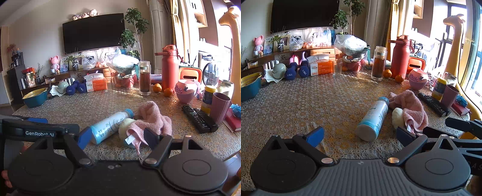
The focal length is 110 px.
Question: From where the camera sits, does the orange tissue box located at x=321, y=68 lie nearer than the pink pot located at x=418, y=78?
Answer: no

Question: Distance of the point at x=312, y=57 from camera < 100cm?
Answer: yes

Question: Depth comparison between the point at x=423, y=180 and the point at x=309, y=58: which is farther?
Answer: the point at x=309, y=58

